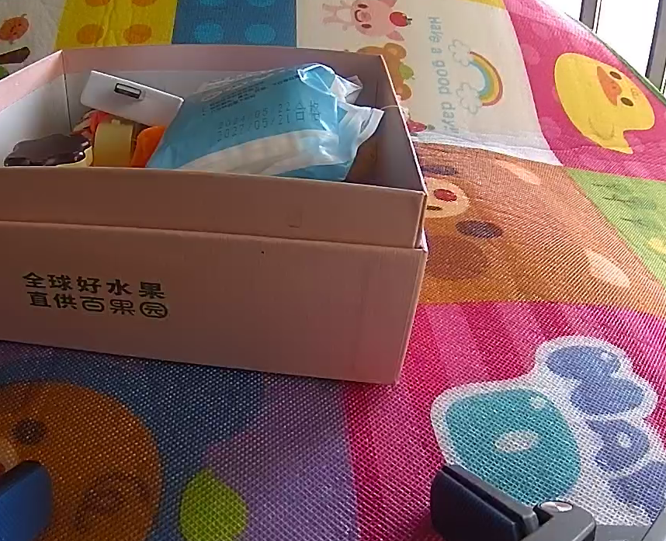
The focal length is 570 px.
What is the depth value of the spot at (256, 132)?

190 millimeters from the camera.

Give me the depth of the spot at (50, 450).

Depth: 149 millimeters.

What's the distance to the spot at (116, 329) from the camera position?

Approximately 178 millimeters.

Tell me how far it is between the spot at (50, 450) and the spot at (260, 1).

416 millimeters or so.

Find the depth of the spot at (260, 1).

Roughly 454 millimeters.

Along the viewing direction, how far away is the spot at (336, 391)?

Somewhere near 185 millimeters.

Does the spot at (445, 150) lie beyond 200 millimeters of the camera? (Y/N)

Y

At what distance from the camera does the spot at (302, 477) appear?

155 millimeters.

